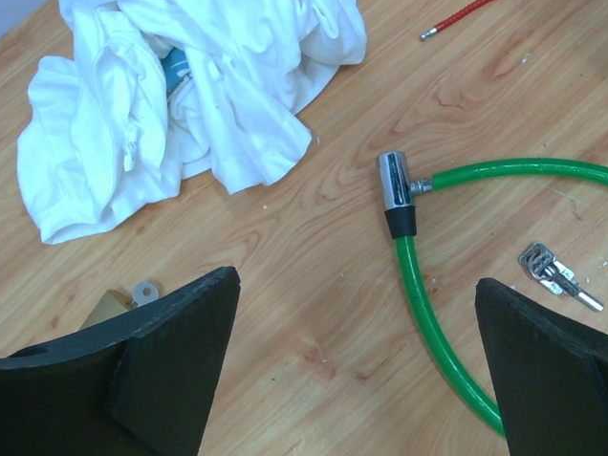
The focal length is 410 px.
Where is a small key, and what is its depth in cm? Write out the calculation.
Position in the image: (546, 269)
Edges: (526, 250), (590, 308)
Size in the image = √((590 - 526)² + (308 - 250)²) = 86 px
Actual size ≈ 5.3 cm
Distance from the camera = focal length · actual size / size in the image = 410 · 5.3 / 86 = 25.3 cm
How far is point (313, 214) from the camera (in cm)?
30.2
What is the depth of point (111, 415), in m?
0.075
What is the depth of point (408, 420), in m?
0.264
